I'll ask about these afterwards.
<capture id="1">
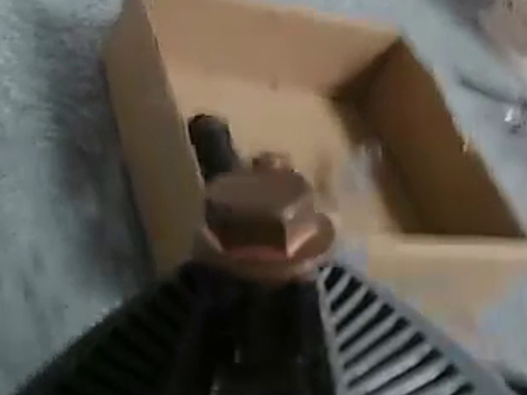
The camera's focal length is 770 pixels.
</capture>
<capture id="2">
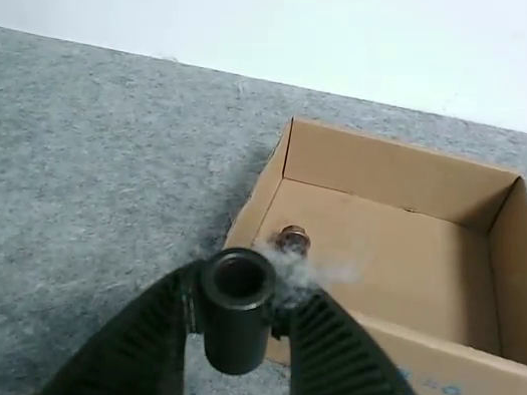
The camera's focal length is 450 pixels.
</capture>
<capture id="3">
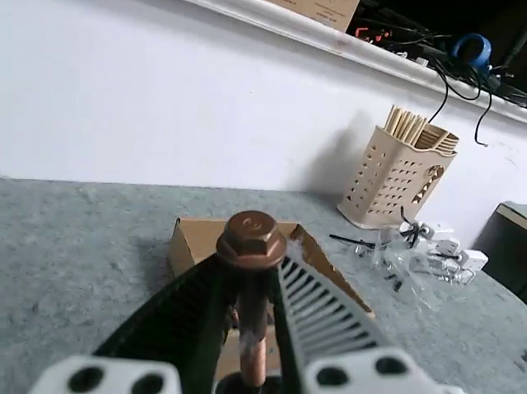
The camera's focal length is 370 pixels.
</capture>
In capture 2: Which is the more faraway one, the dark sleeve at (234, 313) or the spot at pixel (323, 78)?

the spot at pixel (323, 78)

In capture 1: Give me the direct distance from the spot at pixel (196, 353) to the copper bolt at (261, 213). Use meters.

0.021 meters

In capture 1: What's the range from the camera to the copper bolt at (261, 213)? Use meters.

0.111 meters

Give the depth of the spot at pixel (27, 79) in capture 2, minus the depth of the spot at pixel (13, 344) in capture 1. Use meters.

0.170 meters

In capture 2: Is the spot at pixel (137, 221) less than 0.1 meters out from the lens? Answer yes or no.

no

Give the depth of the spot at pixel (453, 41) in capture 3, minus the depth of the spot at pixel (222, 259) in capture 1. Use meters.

0.702 meters

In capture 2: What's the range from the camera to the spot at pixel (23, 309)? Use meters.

0.231 meters

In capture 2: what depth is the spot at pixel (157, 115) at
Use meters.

0.391 meters

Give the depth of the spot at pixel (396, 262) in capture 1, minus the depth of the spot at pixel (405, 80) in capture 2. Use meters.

-0.165 meters

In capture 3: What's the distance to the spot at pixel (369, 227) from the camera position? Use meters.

0.622 meters

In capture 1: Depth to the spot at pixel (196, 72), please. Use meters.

0.376 meters

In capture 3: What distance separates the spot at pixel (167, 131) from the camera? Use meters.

0.484 meters

